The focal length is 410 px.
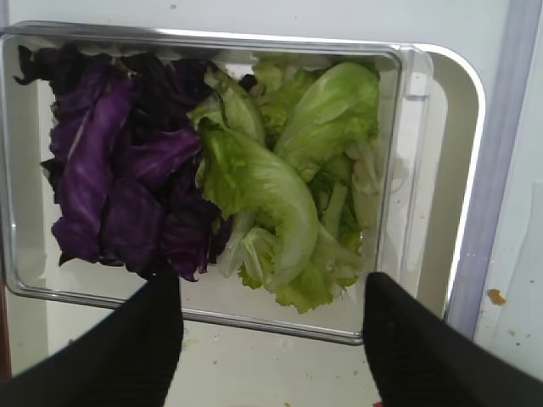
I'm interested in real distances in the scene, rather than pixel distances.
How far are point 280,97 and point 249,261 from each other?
0.09 metres

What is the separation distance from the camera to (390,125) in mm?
188

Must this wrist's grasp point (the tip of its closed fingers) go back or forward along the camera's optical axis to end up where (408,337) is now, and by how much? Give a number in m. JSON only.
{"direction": "back", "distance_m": 0.033}

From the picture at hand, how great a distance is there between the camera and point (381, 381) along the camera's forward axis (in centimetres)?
10.4

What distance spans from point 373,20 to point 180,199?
0.454 ft

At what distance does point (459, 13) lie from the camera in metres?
0.21

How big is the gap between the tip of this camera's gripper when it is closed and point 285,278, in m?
0.09

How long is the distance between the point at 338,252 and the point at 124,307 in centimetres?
13.4

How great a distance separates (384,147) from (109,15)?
6.66 inches

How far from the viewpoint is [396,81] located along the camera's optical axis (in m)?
0.17

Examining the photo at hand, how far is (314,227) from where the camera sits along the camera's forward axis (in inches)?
7.95

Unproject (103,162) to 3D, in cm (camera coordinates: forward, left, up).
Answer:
(21.0, 8.6, 1.4)

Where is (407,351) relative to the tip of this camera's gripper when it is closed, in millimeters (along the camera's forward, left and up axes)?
(-33, -28, 0)

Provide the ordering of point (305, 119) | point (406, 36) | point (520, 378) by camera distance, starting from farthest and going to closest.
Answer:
point (406, 36), point (305, 119), point (520, 378)

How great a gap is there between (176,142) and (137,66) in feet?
0.15

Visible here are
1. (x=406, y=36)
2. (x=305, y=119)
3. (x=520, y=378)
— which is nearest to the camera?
(x=520, y=378)

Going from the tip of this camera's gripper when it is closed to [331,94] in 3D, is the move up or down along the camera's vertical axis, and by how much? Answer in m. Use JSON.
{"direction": "up", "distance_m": 0.076}

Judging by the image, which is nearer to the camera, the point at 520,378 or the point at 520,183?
the point at 520,378

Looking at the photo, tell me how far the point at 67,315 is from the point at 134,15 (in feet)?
0.64

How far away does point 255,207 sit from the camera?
19.7cm

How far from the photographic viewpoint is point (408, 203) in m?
0.23

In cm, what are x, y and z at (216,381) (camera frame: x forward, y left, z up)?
(26.9, 3.7, -12.3)

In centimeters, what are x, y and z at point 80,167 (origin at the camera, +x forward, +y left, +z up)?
(21.1, 9.8, 1.2)

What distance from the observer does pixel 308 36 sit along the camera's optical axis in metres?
0.22

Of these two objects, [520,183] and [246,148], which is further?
[520,183]

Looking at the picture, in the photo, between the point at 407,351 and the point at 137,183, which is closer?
the point at 407,351

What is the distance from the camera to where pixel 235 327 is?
0.26m
